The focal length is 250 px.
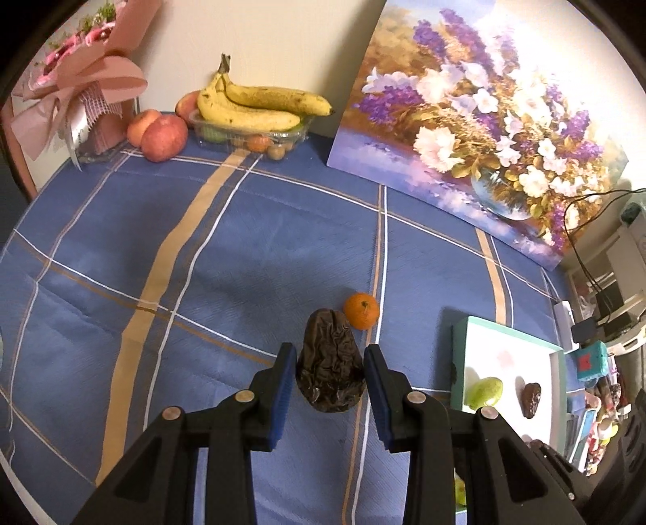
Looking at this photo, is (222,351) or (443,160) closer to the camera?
(222,351)

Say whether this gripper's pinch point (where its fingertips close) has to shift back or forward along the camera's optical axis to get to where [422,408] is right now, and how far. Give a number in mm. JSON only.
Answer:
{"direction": "back", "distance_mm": 59}

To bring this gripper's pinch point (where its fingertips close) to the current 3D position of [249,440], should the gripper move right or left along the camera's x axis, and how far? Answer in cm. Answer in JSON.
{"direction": "left", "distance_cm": 2.5}

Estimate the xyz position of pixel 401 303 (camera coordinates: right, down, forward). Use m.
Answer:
(0.085, 0.022, 0.272)

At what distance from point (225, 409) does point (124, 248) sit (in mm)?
255

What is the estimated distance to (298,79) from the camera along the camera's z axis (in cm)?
30.3

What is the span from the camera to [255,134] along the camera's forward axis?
30.2 cm

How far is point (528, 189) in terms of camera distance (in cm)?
31.2

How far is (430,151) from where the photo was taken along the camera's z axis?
12.33 inches

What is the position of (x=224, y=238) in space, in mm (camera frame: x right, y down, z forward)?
(-111, -50, 251)

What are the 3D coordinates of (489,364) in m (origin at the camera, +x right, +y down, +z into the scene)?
(0.217, 0.108, 0.264)

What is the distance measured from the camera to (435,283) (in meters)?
0.298

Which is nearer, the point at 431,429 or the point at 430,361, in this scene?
the point at 431,429

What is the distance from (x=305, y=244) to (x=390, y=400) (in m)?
0.217

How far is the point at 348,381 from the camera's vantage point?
0.376 feet

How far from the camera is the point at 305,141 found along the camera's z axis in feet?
1.241

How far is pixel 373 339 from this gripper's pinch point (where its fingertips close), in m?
0.126

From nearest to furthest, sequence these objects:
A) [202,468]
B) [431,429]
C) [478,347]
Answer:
1. [431,429]
2. [202,468]
3. [478,347]

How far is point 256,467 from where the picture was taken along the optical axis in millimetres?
161

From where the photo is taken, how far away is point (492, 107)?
0.233 metres

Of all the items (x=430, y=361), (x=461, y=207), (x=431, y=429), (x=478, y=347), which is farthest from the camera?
(x=461, y=207)

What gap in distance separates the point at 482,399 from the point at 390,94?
397mm

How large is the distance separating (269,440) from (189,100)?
46.3cm

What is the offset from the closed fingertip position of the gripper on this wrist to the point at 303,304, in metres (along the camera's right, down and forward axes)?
(-0.023, -0.014, 0.111)

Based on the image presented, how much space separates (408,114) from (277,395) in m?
0.367

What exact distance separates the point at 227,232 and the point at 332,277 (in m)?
0.126
